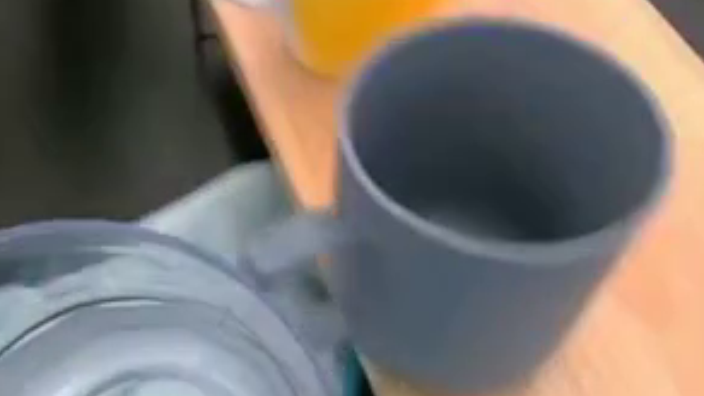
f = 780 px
### Does the grey-blue mug stay within the width that fits between gripper fingers opened to 4 inches?
(A) No
(B) Yes
(B)

### camera fixed. does the grey-blue mug move left or right to get centred horizontally?
(A) right
(B) left
(B)

